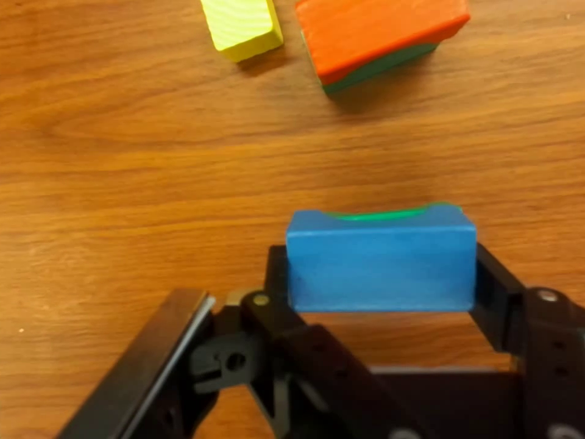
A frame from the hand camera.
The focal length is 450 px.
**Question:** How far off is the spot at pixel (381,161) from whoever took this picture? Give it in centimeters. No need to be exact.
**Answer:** Approx. 24 centimeters

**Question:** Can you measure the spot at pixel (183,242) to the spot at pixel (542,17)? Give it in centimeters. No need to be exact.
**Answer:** Approx. 22 centimeters

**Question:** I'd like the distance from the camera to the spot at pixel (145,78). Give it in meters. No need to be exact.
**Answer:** Approx. 0.25 meters

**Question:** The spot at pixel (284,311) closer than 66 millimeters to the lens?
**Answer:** No

